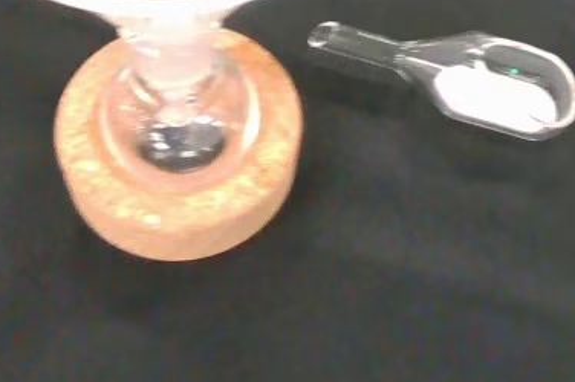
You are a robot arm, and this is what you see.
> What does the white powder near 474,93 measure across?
19 mm.
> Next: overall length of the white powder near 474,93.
49 mm.
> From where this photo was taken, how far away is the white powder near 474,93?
359 mm.
